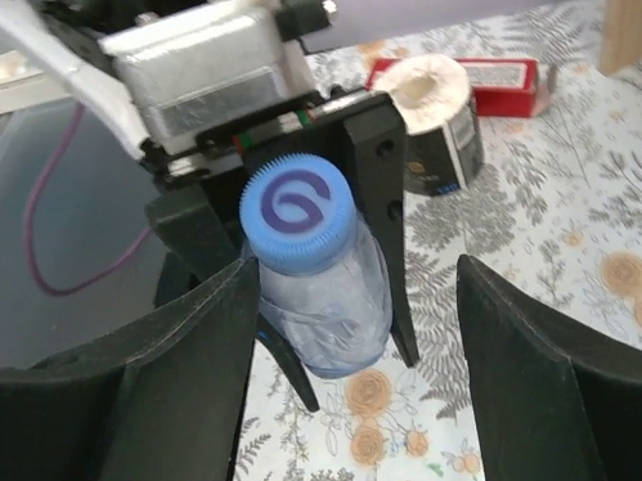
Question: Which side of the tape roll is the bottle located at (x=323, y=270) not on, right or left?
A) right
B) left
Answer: A

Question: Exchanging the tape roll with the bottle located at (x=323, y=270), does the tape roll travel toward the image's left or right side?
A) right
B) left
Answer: B

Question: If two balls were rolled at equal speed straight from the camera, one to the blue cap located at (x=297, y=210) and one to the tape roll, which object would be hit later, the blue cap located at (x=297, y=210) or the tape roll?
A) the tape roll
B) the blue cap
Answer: A

